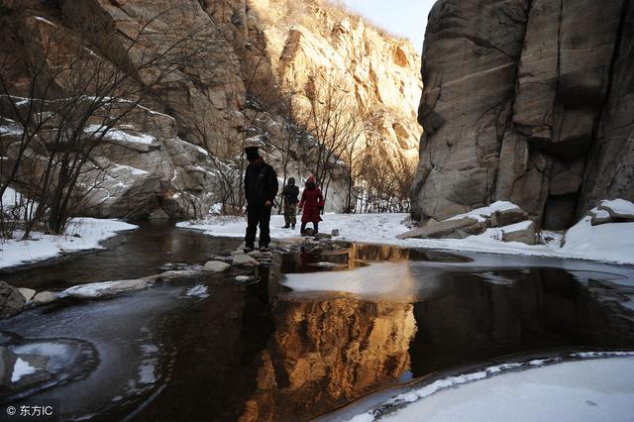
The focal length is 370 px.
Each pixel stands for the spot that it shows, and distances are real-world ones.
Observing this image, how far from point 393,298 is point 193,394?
278 cm

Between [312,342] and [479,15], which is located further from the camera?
[479,15]

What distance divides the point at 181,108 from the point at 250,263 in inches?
1242

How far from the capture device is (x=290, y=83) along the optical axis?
142 feet

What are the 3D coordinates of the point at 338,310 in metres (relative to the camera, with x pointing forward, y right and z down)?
(3.75, 0.22, 1.01)

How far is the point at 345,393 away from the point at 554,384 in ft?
4.07

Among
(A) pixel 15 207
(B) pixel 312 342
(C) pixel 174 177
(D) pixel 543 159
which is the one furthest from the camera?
(C) pixel 174 177

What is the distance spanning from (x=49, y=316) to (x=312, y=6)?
2366 inches

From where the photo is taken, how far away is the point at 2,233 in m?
7.34

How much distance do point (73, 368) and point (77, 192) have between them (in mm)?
10246

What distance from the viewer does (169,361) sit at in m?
2.46

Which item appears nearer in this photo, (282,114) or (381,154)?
(282,114)

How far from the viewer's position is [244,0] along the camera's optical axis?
140ft

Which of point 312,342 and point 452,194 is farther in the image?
point 452,194

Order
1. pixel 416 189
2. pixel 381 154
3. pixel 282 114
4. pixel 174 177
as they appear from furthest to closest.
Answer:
pixel 381 154 > pixel 282 114 > pixel 174 177 > pixel 416 189

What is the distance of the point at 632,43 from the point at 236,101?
33287 millimetres

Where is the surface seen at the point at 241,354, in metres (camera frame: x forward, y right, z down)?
(2.60, -0.53, 1.01)

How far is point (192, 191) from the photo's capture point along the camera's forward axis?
30.5 meters

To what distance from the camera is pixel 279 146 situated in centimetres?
3834

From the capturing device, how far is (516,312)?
387 cm

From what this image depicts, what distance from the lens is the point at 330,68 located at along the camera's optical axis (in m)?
48.2

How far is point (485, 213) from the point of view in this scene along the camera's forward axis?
12.3 meters

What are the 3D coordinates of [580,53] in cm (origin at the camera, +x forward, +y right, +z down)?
(1221, 870, -519)
